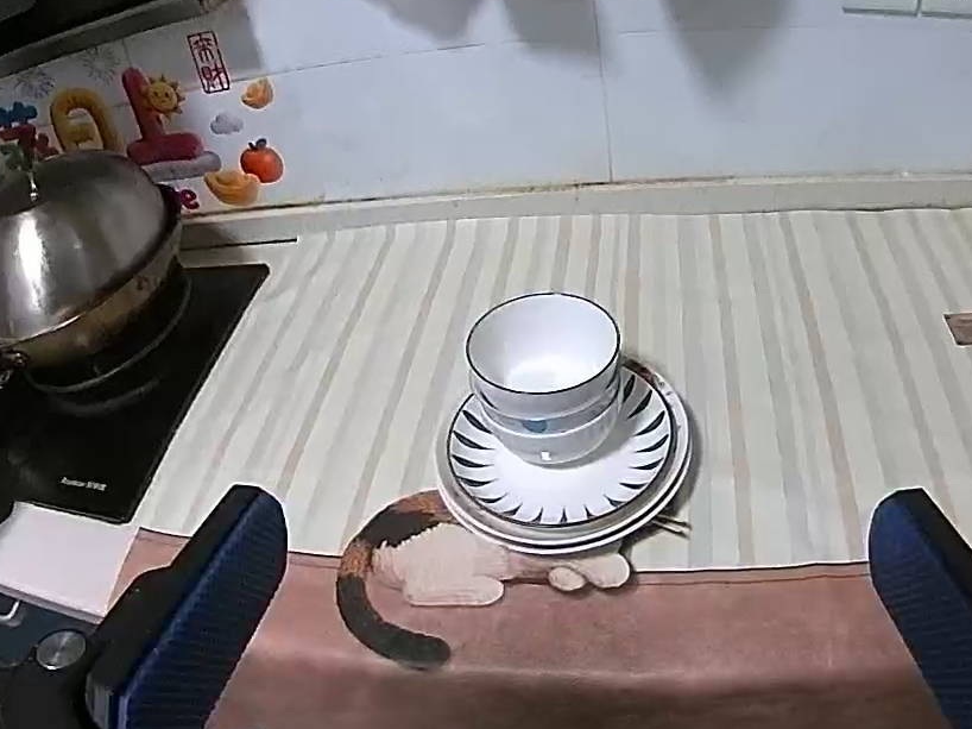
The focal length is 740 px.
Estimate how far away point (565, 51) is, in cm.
74.5
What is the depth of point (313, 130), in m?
0.82
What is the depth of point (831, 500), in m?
0.53
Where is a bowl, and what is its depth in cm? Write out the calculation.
Position in the image: (543, 356)
Edges: (470, 371), (621, 341)
Span in the image = √((621 − 470)² + (371 − 341)²) = 154 px
Real span ≈ 11.0 cm
Depth = focal length × real span / span in the image = 740 × 11.0 / 154 = 52.9 cm
